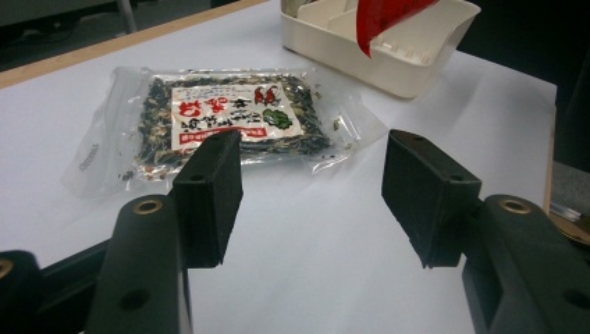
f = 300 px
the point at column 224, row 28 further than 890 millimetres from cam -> no
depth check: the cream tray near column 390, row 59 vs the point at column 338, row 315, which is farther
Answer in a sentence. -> Of the cream tray near column 390, row 59 and the point at column 338, row 315, the one sitting further away is the cream tray near column 390, row 59.
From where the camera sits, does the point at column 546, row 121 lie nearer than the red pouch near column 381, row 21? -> no
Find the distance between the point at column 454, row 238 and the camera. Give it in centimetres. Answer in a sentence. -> The point at column 454, row 238 is at a depth of 8.1 centimetres.
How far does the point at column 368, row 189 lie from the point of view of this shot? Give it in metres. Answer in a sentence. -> Along the camera's viewing axis, the point at column 368, row 189 is 0.269 metres out.
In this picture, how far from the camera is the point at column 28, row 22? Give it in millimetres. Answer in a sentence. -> In camera coordinates, the point at column 28, row 22 has a depth of 1563 millimetres.
